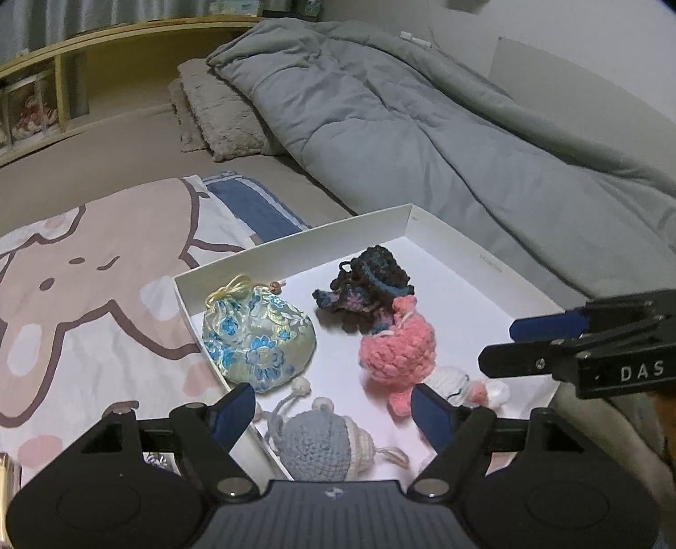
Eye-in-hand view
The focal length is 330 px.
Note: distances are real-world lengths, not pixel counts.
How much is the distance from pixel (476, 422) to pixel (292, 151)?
About 58.3 cm.

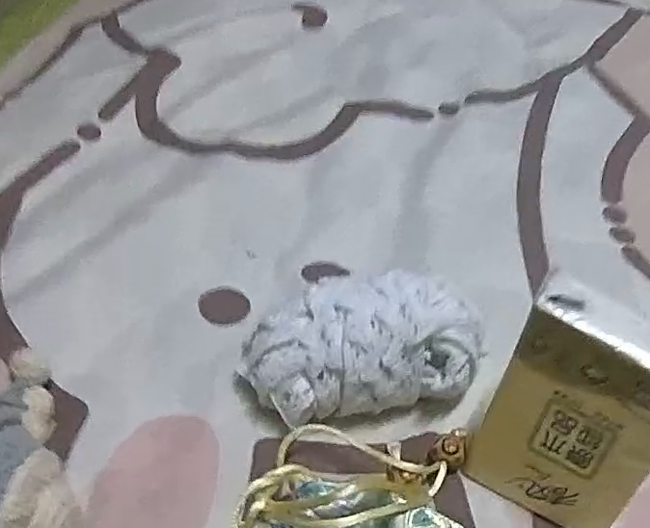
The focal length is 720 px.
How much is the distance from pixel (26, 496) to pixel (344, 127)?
About 24.7 cm.

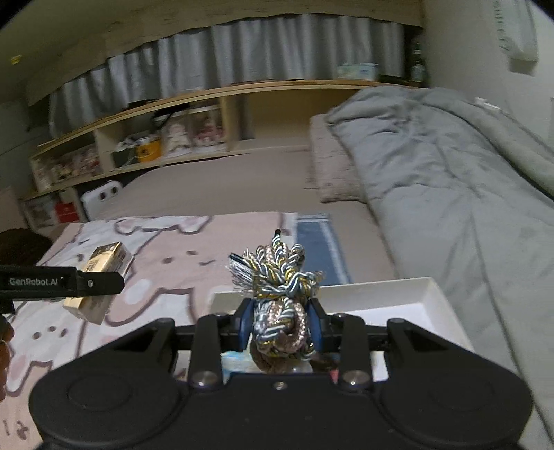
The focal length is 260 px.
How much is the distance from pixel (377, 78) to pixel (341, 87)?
About 23.1 cm.

